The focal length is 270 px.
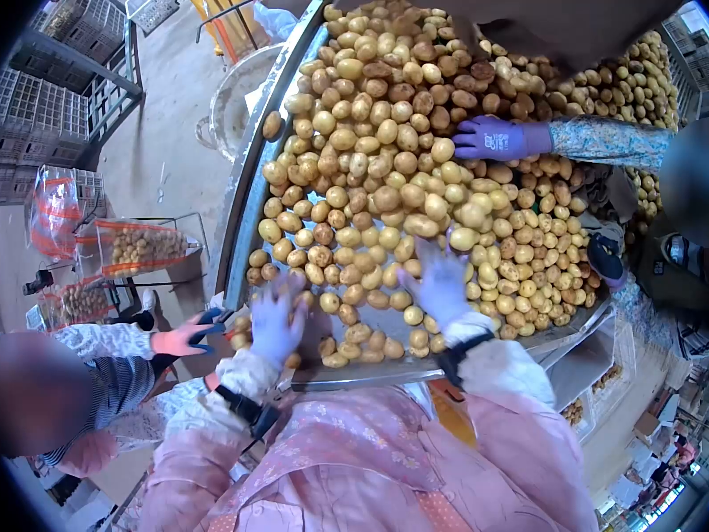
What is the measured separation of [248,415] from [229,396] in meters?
0.04

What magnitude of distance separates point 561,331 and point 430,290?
374mm

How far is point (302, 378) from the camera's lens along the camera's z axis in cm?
53.3

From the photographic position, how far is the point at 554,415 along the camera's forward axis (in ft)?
0.72

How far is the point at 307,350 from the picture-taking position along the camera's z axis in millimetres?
594

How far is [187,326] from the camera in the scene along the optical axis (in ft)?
1.67

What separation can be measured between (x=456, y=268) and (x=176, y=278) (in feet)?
4.40

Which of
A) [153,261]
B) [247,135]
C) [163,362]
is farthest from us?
[153,261]

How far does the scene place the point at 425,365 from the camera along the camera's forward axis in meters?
0.51

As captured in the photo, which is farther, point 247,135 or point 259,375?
point 247,135

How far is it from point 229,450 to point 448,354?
1.224 feet

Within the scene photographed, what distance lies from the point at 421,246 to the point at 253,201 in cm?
32.9

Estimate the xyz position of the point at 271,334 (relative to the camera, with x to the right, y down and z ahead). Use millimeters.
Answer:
(-134, 110, 418)

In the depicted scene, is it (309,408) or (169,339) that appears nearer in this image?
(309,408)

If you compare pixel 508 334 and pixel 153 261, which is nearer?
pixel 508 334

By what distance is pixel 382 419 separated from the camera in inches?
12.72

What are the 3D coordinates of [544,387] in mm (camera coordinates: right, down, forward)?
(247, 162, 268)

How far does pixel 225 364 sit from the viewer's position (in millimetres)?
389

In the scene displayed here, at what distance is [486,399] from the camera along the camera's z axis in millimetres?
301

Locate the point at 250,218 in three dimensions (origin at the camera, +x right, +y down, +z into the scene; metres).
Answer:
(-0.205, -0.091, 0.503)

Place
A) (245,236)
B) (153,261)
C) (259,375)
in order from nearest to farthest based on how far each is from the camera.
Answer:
1. (259,375)
2. (245,236)
3. (153,261)

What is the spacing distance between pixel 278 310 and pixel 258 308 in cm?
3.8

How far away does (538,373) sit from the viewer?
0.29m
